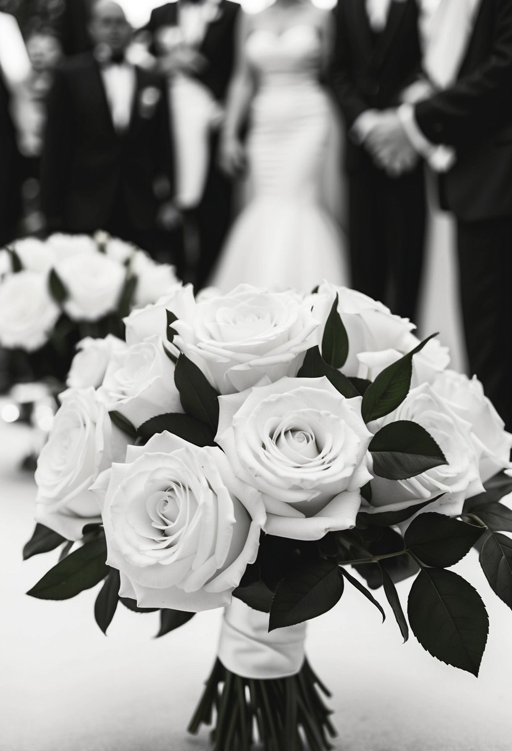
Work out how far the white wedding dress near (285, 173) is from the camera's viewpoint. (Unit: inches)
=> 182 in.
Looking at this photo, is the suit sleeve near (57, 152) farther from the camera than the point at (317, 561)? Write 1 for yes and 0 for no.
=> 1
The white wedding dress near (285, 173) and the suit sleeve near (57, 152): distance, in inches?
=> 34 in.
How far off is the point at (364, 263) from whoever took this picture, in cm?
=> 419 cm.
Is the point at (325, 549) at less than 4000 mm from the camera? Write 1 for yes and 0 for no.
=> 1
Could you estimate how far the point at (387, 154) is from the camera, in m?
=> 3.89 m.
